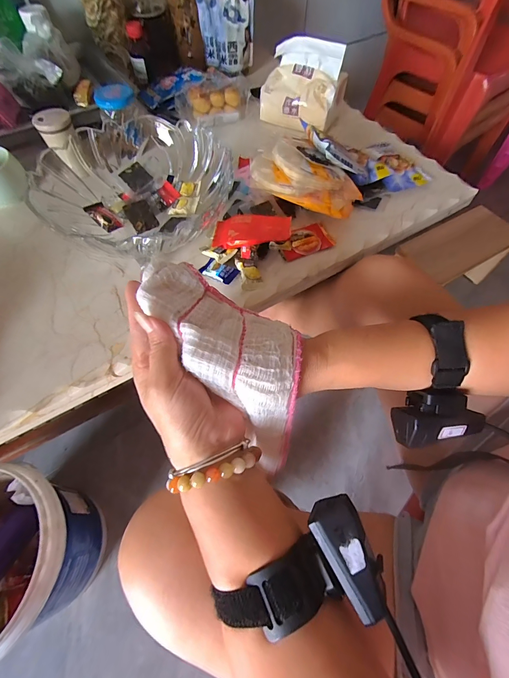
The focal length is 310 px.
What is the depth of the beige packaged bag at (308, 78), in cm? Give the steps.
Edge pixels: (301, 35), (301, 132)
Physical size ≈ 17.1 cm
Size in pixels = 132 - 35 = 97 px
Depth = focal length · physical size / size in pixels = 310 · 17.1 / 97 = 54.6 cm
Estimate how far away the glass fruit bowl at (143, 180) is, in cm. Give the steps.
Edge pixels: (28, 190), (231, 190)
Physical size ≈ 27.7 cm
Size in pixels = 231 - 28 = 203 px
Depth = focal length · physical size / size in pixels = 310 · 27.7 / 203 = 42.3 cm
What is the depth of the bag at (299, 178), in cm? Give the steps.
Edge pixels: (259, 154), (360, 199)
Physical size ≈ 15.4 cm
Size in pixels = √((360 - 259)² + (199 - 154)²) = 111 px
Depth = focal length · physical size / size in pixels = 310 · 15.4 / 111 = 43.0 cm
